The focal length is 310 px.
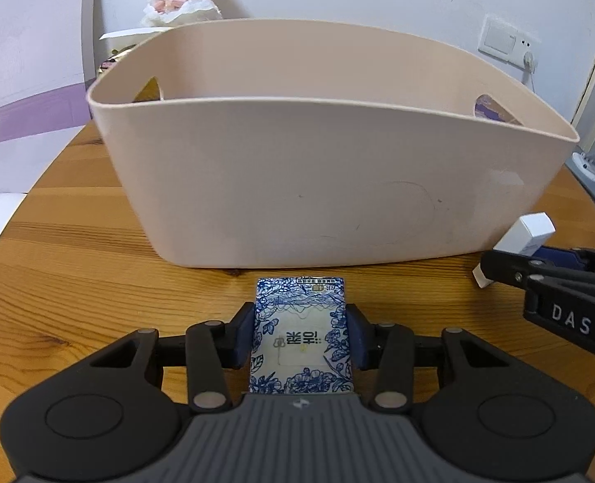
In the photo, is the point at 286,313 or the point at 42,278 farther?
the point at 42,278

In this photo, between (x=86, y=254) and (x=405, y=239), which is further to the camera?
(x=86, y=254)

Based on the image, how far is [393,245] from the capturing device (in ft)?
0.56

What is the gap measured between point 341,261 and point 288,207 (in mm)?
59

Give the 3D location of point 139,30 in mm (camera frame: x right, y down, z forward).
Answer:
(-219, -288, 309)

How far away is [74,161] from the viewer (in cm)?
27.5

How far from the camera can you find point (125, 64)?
0.496 ft

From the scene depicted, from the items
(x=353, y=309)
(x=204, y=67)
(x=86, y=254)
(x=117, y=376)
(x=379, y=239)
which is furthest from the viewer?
(x=204, y=67)

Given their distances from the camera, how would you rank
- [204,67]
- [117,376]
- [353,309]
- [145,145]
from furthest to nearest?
[204,67]
[353,309]
[145,145]
[117,376]

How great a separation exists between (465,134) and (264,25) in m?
0.22

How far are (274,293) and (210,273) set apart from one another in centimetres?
6.5

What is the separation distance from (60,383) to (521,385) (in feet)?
0.37

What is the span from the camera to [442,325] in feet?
0.59

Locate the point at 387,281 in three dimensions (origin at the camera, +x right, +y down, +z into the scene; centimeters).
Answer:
(6.0, 2.7, 19.9)

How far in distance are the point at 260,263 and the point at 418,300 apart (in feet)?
0.34

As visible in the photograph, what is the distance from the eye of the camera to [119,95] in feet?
0.47

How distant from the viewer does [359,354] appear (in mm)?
106

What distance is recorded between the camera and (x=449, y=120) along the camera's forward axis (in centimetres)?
10.4

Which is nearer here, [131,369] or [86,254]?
[131,369]

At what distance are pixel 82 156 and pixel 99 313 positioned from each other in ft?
0.71

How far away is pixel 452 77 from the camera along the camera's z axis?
0.26 meters

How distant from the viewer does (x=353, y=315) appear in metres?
0.13

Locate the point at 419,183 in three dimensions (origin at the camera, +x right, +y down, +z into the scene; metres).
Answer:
(0.056, -0.026, 0.133)
